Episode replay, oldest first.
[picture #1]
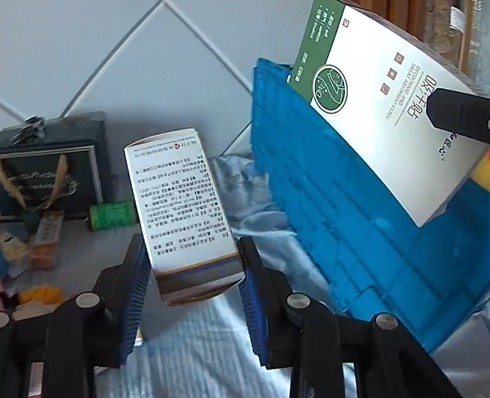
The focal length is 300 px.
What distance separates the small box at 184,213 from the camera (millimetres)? 100 millimeters
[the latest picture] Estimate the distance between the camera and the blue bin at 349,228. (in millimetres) 337 millimeters
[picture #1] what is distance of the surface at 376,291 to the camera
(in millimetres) 292 millimeters
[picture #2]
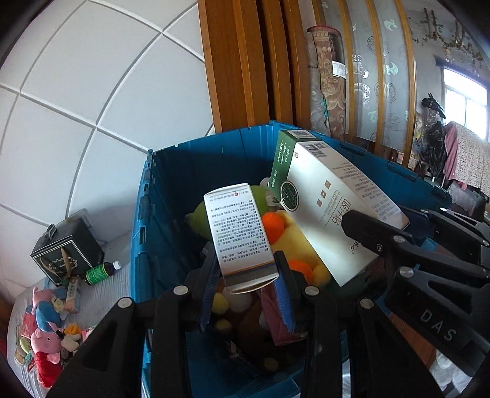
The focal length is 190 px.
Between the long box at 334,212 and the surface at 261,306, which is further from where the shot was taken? the surface at 261,306
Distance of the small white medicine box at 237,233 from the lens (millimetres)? 101 millimeters
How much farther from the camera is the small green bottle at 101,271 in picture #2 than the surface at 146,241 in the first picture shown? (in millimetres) 341 millimeters
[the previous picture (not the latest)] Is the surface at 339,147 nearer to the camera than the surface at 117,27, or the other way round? the surface at 339,147
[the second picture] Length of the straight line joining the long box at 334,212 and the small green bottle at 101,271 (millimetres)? 627 millimeters
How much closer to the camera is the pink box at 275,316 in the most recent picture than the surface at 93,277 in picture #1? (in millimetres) 226 millimeters
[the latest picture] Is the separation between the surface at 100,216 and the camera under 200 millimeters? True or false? false
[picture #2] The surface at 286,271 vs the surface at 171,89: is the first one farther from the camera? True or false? false
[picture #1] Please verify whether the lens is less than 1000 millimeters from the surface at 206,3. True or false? true
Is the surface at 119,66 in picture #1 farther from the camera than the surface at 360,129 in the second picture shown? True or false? false
